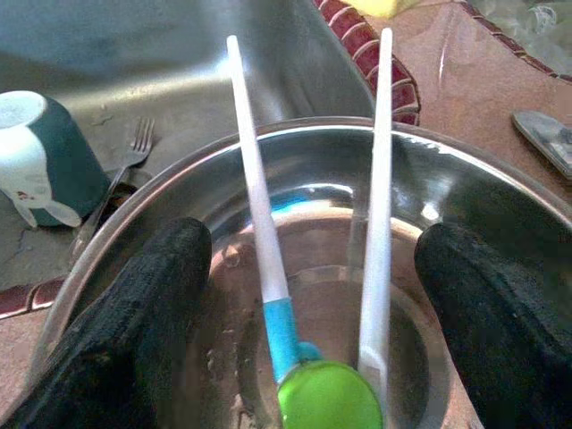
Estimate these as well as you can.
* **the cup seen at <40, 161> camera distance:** 269mm
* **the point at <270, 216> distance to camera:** 110mm
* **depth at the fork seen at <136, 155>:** 373mm
